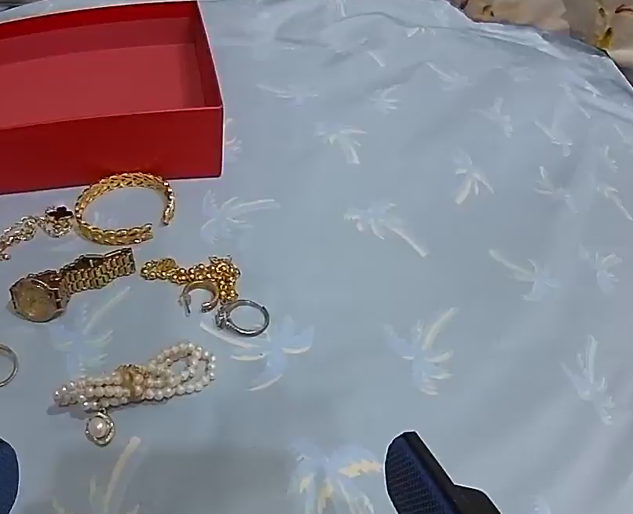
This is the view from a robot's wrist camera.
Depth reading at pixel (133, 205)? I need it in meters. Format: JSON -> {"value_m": 0.269}
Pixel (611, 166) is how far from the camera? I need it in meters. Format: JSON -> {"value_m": 0.432}
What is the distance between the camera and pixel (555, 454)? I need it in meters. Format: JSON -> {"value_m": 0.199}
